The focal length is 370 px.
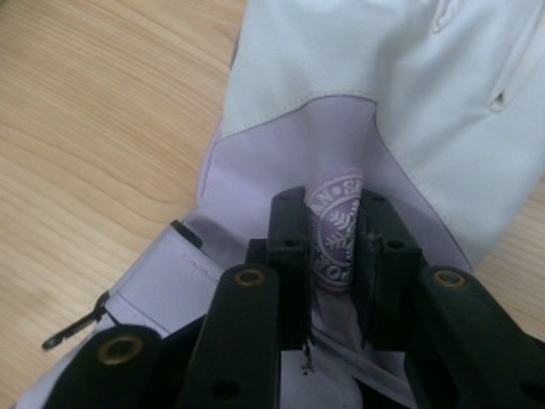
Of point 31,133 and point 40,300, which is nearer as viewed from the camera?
point 40,300

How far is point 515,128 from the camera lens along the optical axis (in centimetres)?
9.9

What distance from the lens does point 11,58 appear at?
221 millimetres

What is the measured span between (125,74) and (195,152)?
0.210 feet

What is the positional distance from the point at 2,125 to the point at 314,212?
0.204m

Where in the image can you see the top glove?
(406, 94)

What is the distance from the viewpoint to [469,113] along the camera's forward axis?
0.331 ft

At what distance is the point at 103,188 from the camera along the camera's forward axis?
192mm

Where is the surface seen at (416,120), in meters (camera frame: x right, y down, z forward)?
(0.040, -0.024, 0.102)

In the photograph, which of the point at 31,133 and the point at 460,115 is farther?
the point at 31,133

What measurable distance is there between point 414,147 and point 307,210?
0.038m

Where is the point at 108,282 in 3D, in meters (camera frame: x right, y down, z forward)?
(-0.079, 0.037, 0.180)

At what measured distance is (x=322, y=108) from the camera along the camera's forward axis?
93 millimetres

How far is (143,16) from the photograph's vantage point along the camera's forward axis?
0.699 feet

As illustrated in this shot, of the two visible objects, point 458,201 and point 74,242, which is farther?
point 74,242

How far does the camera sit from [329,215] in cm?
9.2

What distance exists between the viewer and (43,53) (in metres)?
0.218

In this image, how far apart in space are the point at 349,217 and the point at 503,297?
0.332 ft
